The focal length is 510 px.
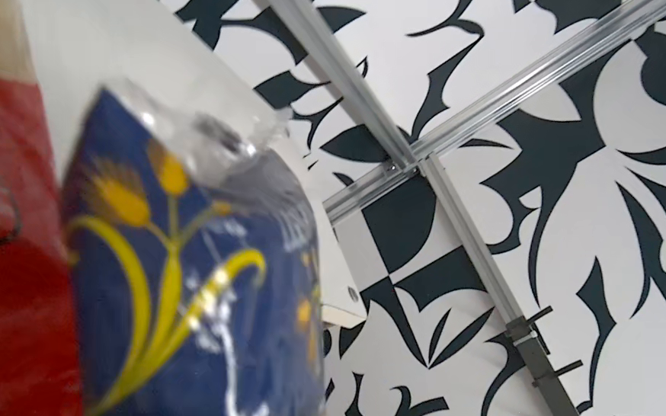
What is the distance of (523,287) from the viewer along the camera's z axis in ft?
2.572

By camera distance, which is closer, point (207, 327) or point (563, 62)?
point (207, 327)

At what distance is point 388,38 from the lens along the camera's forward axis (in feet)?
2.204

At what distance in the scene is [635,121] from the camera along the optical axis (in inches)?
31.04

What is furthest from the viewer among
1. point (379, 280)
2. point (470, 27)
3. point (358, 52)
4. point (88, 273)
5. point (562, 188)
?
point (379, 280)

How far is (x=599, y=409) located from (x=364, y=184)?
488mm

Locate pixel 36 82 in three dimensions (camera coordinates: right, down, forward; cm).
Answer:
(-7.9, -3.1, 13.7)

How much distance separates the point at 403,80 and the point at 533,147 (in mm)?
249

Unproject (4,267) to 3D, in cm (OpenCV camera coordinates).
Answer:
(-6.5, 1.1, 9.9)

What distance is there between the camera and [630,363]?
2.293ft

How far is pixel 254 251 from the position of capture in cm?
6.8

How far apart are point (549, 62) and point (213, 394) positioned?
889mm

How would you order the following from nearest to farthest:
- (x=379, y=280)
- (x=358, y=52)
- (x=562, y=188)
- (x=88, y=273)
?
1. (x=88, y=273)
2. (x=358, y=52)
3. (x=562, y=188)
4. (x=379, y=280)

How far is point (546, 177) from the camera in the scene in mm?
818

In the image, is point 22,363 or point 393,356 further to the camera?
point 393,356

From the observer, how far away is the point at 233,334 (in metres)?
0.064

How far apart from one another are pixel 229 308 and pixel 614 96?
88.4cm

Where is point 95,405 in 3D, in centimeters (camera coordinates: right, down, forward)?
(-2.9, 2.3, 6.0)

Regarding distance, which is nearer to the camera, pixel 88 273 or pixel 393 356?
pixel 88 273

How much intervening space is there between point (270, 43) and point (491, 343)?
1.706 ft

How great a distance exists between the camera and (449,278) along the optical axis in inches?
32.93

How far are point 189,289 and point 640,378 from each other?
792 mm

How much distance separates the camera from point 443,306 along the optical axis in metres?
0.828
